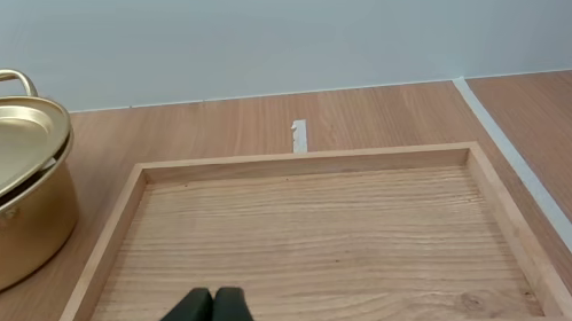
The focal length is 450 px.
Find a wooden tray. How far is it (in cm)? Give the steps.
Location: (389, 256)
Edge pixels: (89, 259), (543, 251)
Span in pixels = sqrt((543 - 89)^2 + (259 - 251)^2) = 454 px
True span: about 25.9 cm
Depth = focal length * true span / span in pixels = 450 * 25.9 / 454 = 25.7 cm
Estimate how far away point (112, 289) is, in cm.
27.0
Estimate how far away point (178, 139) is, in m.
0.421
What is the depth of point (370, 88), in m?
0.456
